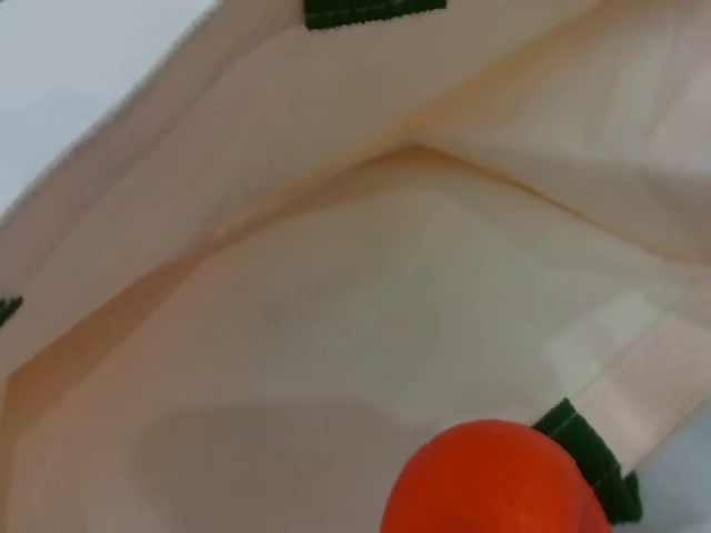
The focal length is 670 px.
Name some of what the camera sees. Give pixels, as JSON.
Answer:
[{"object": "orange", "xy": [490, 482]}]

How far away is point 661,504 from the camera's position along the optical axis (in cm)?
25.6
